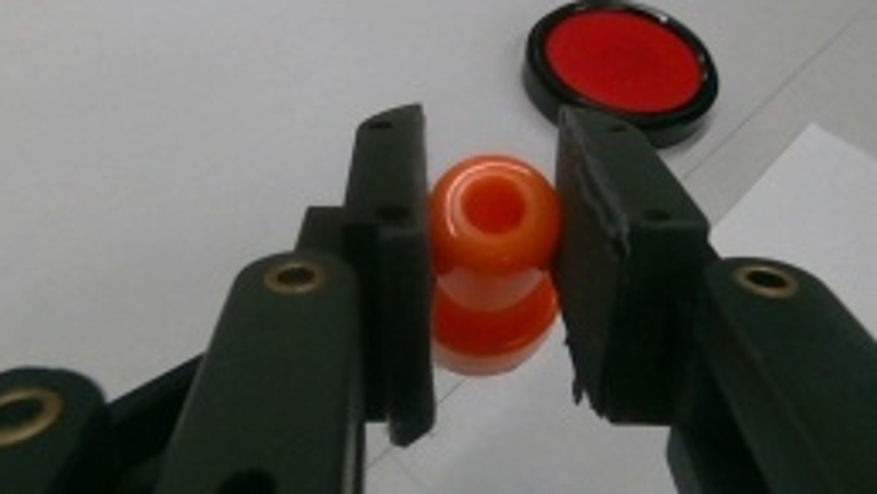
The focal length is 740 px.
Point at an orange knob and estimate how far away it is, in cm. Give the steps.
Location: (492, 197)
Edge pixels: (494, 157), (494, 370)
Apparent span = 370 - 157 = 213 px
Real span: about 3.3 cm
Depth = focal length * real span / apparent span = 740 * 3.3 / 213 = 11.5 cm
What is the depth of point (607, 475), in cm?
17.9
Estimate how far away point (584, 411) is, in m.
0.19
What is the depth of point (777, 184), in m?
0.24
